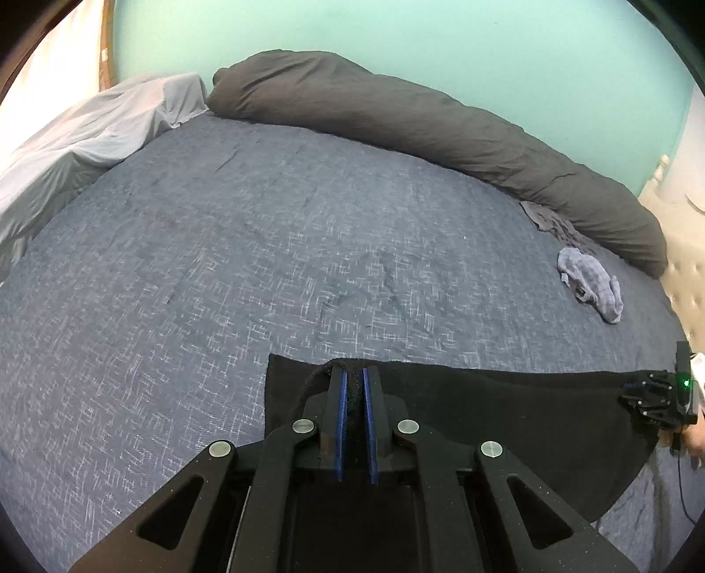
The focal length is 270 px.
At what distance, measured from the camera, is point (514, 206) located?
61.2 cm

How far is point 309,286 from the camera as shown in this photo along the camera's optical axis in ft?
0.976

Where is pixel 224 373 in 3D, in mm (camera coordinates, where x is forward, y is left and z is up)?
(213, 112, -63)

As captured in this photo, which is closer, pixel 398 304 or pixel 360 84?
pixel 398 304

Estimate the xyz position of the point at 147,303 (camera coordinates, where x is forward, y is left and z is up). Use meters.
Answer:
(0.233, 0.221, -0.003)

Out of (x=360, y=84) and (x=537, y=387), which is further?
(x=360, y=84)

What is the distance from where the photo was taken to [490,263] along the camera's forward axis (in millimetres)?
405

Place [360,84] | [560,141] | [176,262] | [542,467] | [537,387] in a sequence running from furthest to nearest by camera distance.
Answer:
[560,141], [360,84], [176,262], [537,387], [542,467]

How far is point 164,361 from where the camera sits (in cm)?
20.1

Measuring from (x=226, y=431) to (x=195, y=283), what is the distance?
166 millimetres

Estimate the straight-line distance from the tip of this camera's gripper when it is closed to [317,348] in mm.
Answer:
125

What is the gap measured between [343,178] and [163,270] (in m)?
0.359

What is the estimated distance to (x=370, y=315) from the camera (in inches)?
11.38

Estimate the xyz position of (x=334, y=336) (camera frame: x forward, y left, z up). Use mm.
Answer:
(264, 18, -34)

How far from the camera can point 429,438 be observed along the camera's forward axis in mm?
70

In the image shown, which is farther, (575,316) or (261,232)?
(575,316)

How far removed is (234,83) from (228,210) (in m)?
0.510

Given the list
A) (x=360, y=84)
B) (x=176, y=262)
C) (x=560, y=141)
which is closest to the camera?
(x=176, y=262)

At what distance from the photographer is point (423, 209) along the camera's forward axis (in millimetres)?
464

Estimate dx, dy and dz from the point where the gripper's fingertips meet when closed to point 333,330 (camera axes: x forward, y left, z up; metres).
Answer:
(0.138, 0.019, 0.005)

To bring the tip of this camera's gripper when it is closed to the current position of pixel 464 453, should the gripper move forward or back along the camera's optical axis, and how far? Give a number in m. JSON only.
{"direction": "back", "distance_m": 0.065}

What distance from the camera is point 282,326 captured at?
0.848 feet

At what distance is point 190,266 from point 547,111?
3.849 feet

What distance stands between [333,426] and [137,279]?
310mm

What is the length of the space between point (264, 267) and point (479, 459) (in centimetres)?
29.0

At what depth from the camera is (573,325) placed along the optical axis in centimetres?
36.5

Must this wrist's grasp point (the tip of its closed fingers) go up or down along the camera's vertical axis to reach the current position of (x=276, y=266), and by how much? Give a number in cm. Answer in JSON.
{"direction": "up", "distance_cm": 7.4}
